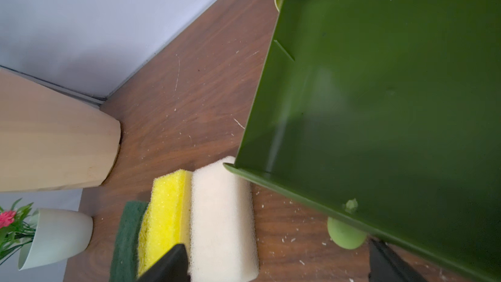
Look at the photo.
<question>Hey, is the hand aimed at the sponge seen at (224,251) to within about 5 cm?</question>
<answer>No</answer>
<question>How far forward must the end effector still travel before its fingertips draw even with the sponge seen at (224,251)?</question>
<answer>7 cm</answer>
